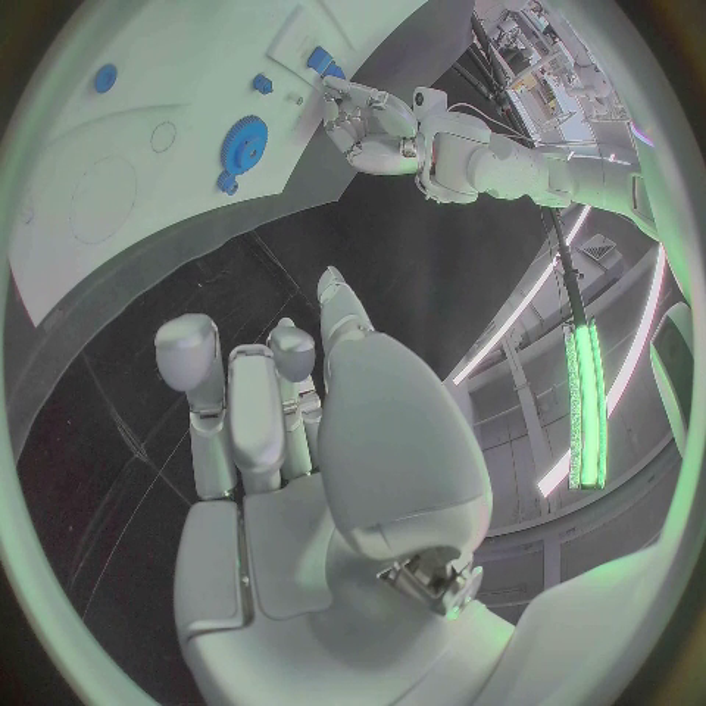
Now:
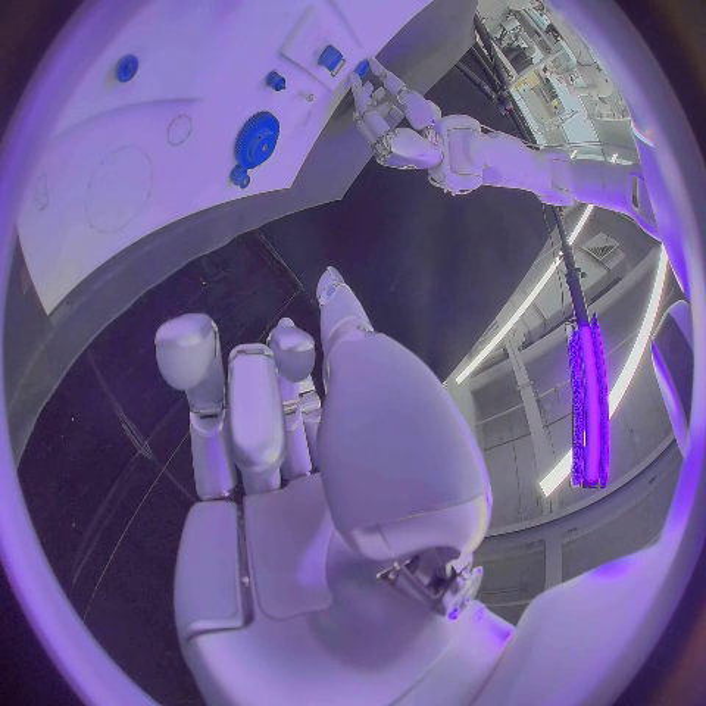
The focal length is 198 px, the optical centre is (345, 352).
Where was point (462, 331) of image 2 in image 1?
[459, 333]
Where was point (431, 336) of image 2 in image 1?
[428, 337]
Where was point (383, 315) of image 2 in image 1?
[381, 315]
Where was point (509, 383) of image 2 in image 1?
[507, 384]
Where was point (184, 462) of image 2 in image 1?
[180, 464]
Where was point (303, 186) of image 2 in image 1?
[296, 189]
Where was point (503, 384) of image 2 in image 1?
[501, 385]
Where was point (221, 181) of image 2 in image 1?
[208, 188]
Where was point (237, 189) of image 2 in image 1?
[225, 195]
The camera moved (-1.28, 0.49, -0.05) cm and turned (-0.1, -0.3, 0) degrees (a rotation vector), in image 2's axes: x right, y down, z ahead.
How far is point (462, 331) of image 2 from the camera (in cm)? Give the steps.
Match in image 1: (459, 333)
Lens distortion: too large to triangulate
Estimated depth ≈ 117.6 cm
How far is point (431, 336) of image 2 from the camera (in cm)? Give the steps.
Match in image 1: (428, 337)
Lens distortion: small
With the camera's turn undone = (428, 337) rotated by (0.1, 0.3, 0) degrees = (429, 337)
Shift in x = 429 − 431 = -2 px, too small to triangulate
Estimated depth ≈ 121.9 cm
